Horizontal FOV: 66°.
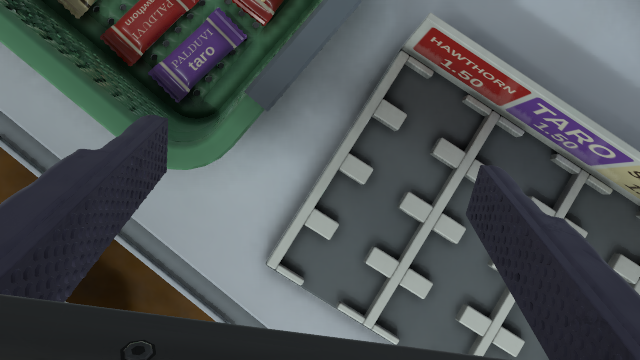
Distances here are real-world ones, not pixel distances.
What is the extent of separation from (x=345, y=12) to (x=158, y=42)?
0.445 ft

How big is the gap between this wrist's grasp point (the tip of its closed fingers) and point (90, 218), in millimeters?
99

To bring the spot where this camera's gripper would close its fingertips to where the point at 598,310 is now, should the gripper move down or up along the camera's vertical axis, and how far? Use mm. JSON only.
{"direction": "down", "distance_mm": 36}

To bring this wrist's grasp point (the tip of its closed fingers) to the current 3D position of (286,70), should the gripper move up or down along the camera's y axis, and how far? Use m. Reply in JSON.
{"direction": "up", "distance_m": 0.057}

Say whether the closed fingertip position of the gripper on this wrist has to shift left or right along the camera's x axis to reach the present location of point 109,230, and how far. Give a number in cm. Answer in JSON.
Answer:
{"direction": "left", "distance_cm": 6.5}

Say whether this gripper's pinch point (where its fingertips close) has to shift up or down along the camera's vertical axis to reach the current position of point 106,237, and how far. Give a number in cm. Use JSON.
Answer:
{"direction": "down", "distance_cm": 2.3}

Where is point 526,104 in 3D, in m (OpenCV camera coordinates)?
(0.131, -0.048, 0.314)

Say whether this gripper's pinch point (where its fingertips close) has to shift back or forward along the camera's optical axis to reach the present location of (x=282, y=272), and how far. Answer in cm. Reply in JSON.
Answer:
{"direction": "forward", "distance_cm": 12.0}

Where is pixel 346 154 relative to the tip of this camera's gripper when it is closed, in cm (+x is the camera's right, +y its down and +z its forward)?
(1.7, -1.2, 12.6)

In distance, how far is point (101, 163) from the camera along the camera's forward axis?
148mm

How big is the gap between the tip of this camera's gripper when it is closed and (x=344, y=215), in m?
0.136

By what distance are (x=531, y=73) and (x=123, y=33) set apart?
28.7 cm

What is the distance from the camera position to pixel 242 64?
34.2cm

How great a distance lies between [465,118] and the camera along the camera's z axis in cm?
35.0

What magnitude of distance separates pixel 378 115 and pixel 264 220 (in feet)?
0.349

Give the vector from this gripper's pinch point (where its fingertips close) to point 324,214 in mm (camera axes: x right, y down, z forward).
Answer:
(2, 28, 124)

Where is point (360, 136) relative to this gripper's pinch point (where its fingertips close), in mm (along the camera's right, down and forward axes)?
(27, -25, 135)

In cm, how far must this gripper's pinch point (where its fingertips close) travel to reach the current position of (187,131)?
13.7

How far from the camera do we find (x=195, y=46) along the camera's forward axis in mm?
328

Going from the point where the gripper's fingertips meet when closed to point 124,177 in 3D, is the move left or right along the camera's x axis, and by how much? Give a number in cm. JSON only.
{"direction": "left", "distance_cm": 6.3}
